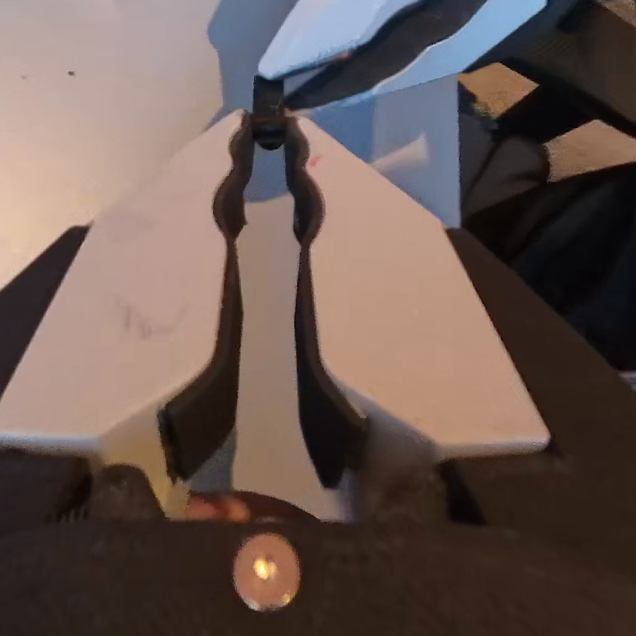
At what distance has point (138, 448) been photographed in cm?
7.0

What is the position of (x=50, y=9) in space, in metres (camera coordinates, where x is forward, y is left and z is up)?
(0.159, 0.087, 0.099)

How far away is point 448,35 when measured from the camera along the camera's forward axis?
0.152m

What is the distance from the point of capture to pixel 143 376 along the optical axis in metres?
0.074

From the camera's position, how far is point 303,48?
13.1 centimetres

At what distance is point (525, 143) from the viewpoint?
414 mm

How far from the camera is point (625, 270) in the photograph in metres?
0.298

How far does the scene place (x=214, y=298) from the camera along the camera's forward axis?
83mm

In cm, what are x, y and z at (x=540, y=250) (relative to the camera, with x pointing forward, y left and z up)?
(31.7, -11.8, 4.2)

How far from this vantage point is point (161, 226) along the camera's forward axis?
9.2cm

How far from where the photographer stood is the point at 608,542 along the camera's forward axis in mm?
65
